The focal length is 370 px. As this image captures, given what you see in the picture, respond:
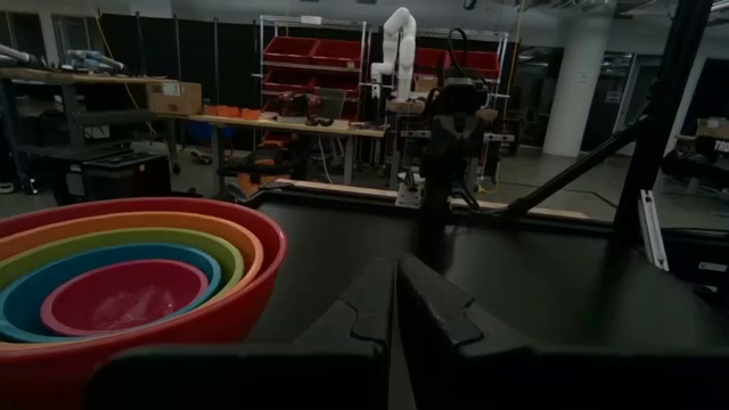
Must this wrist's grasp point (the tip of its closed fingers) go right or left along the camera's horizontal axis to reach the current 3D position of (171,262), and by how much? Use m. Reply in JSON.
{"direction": "left", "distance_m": 0.204}

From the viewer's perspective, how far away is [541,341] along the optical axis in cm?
37.7

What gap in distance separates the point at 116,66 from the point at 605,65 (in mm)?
5445

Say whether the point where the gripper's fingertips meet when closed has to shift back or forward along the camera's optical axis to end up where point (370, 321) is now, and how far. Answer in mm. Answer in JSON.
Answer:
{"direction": "back", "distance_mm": 43}

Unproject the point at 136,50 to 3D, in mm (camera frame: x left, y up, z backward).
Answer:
(2361, 1619, -3725)

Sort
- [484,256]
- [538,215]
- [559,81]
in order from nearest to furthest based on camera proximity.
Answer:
[484,256] < [538,215] < [559,81]

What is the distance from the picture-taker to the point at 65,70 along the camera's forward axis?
2.860 m

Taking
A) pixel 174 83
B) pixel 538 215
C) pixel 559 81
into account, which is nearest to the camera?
pixel 538 215

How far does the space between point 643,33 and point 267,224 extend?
5937mm

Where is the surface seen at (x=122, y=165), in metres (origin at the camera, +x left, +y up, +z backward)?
(1.433, 0.255, -2.139)

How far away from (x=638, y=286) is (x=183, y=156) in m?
3.922

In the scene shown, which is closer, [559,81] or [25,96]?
[25,96]

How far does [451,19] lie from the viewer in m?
4.510

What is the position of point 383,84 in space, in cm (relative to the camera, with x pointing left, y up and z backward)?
(-12.7, 100.1, -296.5)

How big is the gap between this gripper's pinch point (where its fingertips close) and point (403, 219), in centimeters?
61.6

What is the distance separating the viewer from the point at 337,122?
3087mm

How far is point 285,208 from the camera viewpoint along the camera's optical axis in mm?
736

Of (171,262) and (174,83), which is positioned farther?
(174,83)

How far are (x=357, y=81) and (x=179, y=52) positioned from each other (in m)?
1.823

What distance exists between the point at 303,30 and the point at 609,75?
3.887 meters

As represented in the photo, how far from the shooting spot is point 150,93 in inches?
107.04

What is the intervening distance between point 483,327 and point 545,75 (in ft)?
18.304

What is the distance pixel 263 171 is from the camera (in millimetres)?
2465

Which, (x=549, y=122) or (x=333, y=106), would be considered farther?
(x=549, y=122)

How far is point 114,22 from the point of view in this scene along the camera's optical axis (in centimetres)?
367.6

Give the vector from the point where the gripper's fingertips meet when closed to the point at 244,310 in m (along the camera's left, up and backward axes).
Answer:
(0.103, -0.058, -0.169)

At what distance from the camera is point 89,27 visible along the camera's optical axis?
12.171 ft
